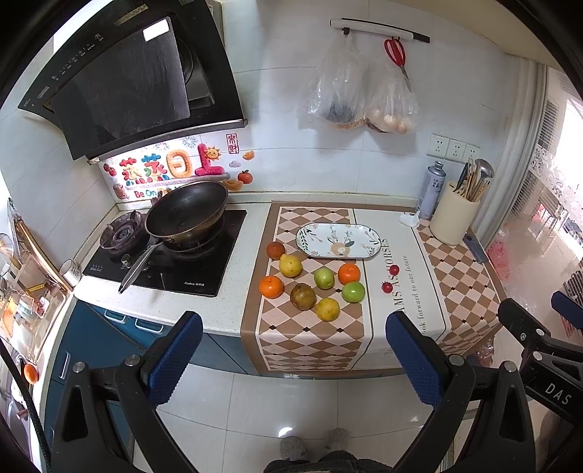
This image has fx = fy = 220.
Operator: Imagine wiping the image blank with a sideways stroke beginning at the left border. Does the black wok vanish ahead of the centre point?
Robot: yes
Operator: If the black wok is dragged toward the brown pear at (302, 296), which side of the black wok leads, left or right?
Robot: right
